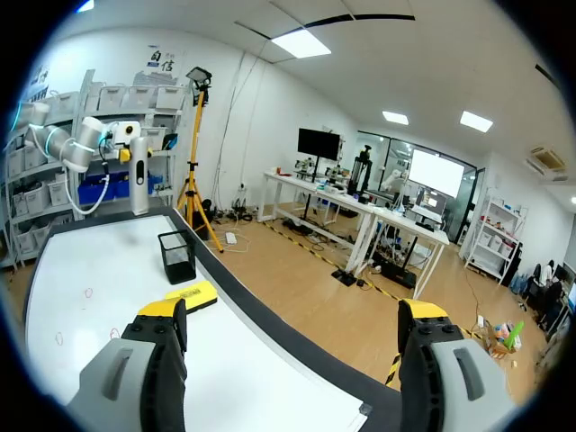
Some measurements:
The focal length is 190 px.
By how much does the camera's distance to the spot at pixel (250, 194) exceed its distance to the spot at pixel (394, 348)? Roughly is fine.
2.2 m
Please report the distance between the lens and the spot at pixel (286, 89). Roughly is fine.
2.9 m
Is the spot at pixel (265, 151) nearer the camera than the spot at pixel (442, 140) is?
yes
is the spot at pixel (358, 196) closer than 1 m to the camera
no
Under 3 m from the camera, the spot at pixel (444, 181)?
yes
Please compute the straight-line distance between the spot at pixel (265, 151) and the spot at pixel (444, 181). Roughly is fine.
2.7 m
